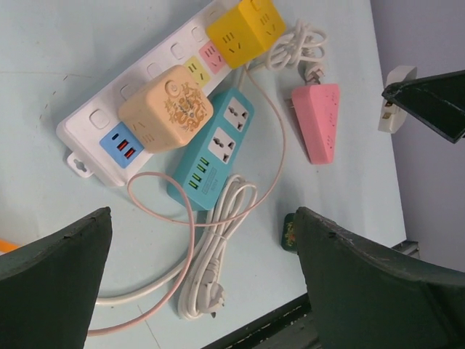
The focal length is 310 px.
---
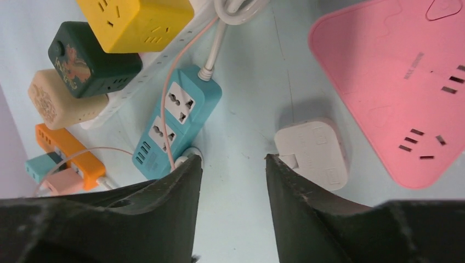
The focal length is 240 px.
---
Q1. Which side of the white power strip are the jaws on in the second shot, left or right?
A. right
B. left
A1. A. right

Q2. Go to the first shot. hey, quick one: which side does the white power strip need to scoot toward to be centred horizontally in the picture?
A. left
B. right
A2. B. right

